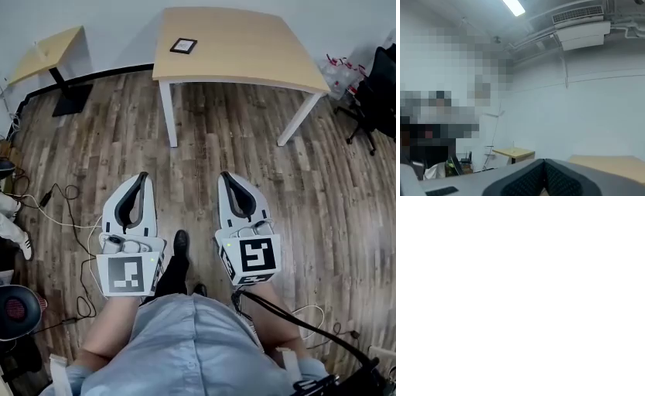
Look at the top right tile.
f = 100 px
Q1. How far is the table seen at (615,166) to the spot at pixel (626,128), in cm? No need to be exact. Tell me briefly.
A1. distance from the table seen at (615,166) to the spot at pixel (626,128) is roughly 67 centimeters

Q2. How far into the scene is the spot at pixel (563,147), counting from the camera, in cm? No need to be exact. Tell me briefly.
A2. The camera is separated from the spot at pixel (563,147) by 130 centimeters.

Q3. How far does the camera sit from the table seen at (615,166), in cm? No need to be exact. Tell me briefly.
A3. Measured from the camera, the table seen at (615,166) is 52 centimeters away.

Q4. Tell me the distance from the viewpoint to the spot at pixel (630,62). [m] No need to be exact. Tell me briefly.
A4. The camera is separated from the spot at pixel (630,62) by 1.01 meters.

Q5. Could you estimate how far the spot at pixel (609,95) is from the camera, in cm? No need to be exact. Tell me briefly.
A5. The spot at pixel (609,95) sits 112 centimeters from the camera.

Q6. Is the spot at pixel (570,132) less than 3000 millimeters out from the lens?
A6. Yes

